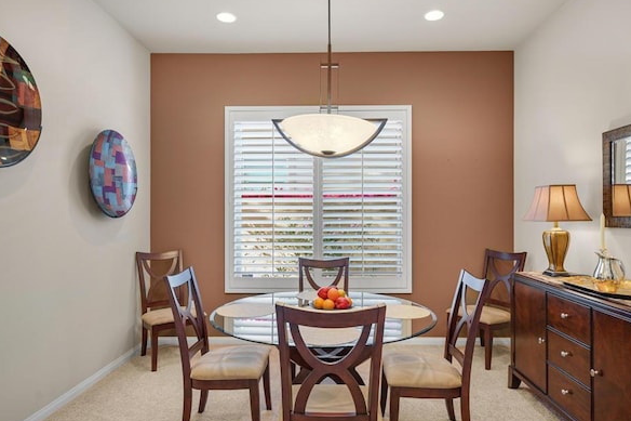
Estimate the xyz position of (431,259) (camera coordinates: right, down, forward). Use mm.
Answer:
(1232, 515, 4064)

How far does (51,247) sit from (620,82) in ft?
13.2

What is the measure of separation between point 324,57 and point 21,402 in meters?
3.79

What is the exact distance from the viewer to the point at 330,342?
1.86 metres

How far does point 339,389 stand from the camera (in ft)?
6.46

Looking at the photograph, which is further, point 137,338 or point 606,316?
point 137,338

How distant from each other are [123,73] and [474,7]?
3191 mm

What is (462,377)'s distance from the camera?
2114 mm

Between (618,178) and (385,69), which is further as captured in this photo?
(385,69)

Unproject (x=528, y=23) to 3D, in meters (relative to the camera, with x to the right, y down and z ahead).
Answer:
(1.93, -1.69, 3.48)

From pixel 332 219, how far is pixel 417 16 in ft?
6.67

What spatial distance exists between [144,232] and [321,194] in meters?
1.86

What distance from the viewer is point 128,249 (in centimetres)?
372

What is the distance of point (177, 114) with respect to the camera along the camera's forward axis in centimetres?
417

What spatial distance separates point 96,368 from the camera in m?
3.22

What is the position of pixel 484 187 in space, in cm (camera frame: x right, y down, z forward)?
(178, -24, 404)

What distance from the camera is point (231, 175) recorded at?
413cm

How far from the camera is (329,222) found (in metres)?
4.07

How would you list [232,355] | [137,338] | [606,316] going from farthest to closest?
[137,338], [232,355], [606,316]

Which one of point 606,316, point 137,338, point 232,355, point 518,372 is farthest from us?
point 137,338

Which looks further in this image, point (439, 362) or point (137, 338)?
point (137, 338)

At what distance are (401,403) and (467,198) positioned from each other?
2.21 meters

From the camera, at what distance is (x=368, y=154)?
4.05 metres
